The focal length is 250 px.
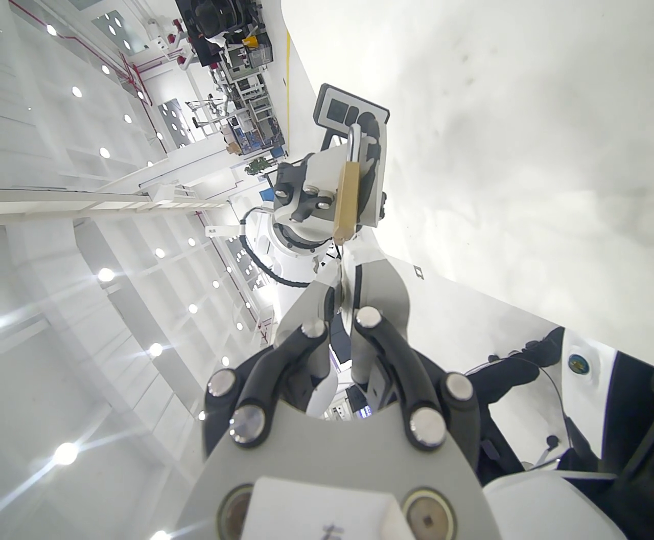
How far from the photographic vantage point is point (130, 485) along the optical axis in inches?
92.32

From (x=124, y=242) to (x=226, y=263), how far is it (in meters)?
2.433

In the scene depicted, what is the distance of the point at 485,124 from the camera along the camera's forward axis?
0.628 ft

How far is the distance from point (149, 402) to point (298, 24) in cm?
425.6

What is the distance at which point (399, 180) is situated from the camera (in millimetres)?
370

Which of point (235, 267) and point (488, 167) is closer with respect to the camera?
point (488, 167)

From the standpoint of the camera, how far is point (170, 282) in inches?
172.08

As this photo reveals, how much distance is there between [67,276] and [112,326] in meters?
0.800

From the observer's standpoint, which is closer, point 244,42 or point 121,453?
point 121,453

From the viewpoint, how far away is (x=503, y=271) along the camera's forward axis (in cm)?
25.4

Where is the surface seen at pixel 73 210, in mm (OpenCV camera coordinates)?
(-3317, -599, 2889)

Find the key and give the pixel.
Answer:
(339, 286)

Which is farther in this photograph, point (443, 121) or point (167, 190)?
point (167, 190)

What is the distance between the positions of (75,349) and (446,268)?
12.234ft

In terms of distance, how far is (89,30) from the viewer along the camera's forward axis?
4.109 meters

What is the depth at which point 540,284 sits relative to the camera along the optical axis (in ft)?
0.697

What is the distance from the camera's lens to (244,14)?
3.012 metres

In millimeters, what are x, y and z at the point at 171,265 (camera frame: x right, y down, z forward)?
(-3022, 156, 4541)
